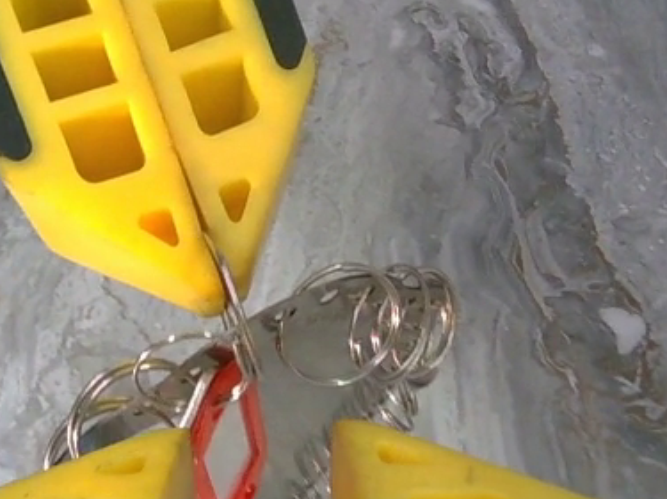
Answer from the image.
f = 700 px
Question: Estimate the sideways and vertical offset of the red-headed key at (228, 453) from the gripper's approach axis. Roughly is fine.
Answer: Move 1 centimetre left and 12 centimetres down.

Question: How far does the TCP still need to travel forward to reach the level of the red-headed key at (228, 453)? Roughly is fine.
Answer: 12 centimetres.

